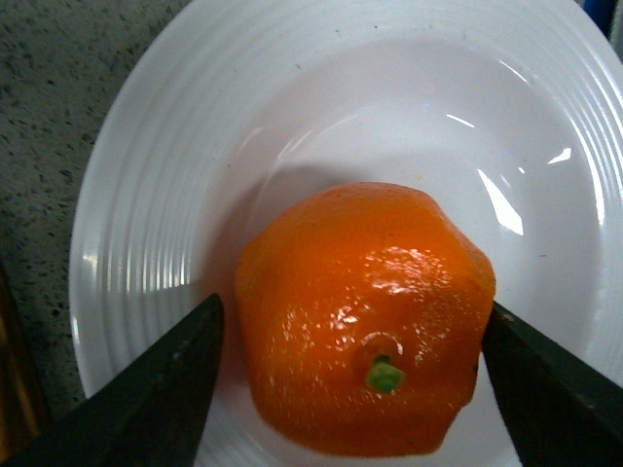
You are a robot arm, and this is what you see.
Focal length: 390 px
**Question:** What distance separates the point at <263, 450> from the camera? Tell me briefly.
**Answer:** Depth: 11.8 centimeters.

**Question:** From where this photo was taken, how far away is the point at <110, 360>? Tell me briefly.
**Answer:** Roughly 9.7 centimeters from the viewpoint.

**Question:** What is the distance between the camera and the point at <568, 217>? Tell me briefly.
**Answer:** 16.7 centimeters from the camera.

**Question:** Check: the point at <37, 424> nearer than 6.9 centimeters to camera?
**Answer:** No.

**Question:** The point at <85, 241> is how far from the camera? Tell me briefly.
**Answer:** Estimated at 9.4 centimeters.

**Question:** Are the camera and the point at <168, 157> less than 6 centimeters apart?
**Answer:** No.

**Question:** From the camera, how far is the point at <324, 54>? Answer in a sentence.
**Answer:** Its depth is about 12.0 centimeters.

